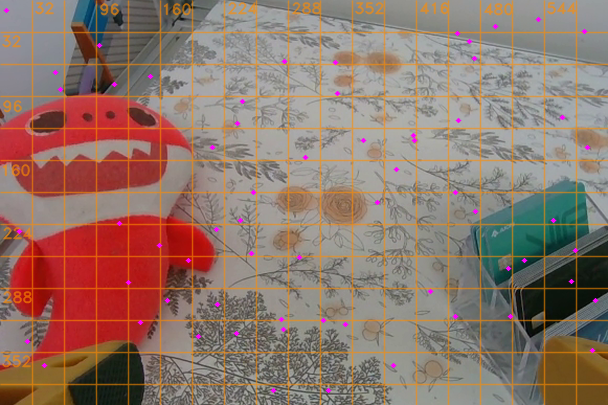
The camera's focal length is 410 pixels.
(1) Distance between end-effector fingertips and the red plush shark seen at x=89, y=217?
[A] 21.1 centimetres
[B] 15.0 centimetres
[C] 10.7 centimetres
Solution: A
